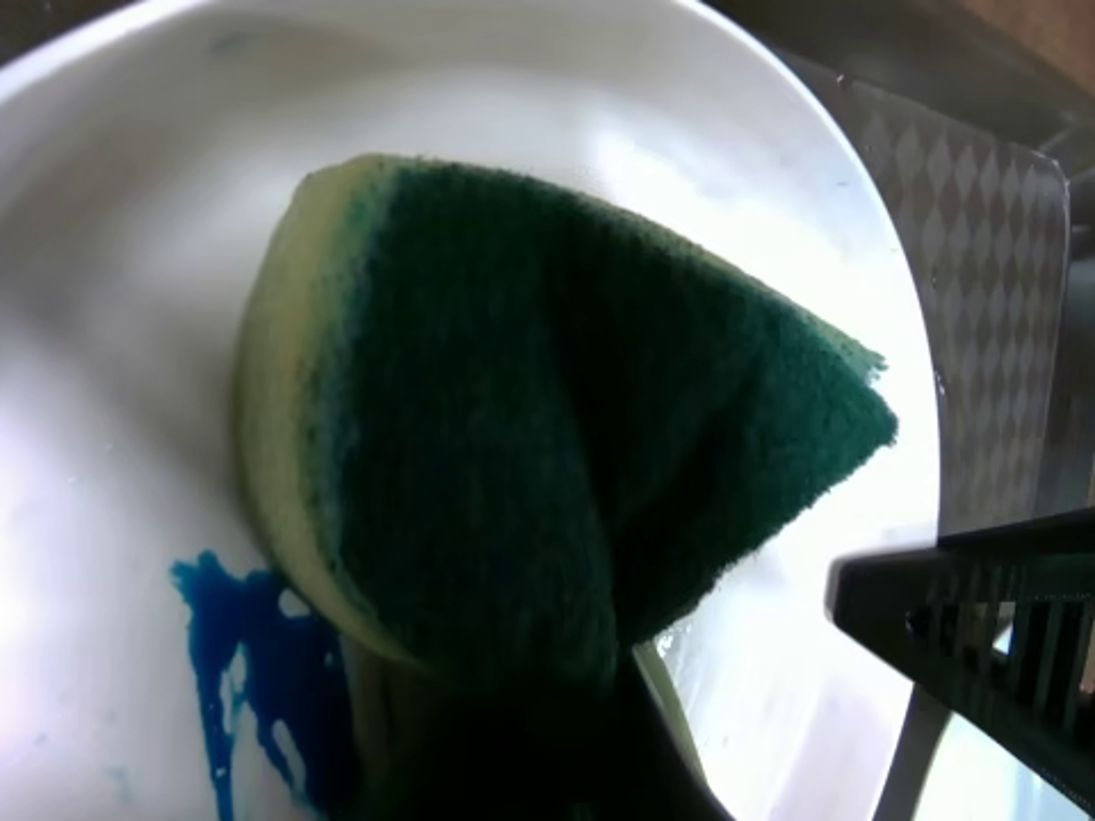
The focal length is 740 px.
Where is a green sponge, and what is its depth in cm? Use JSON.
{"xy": [548, 411], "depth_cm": 7.8}
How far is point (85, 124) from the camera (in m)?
0.071
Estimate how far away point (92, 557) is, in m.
0.083
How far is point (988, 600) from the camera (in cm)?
14.1
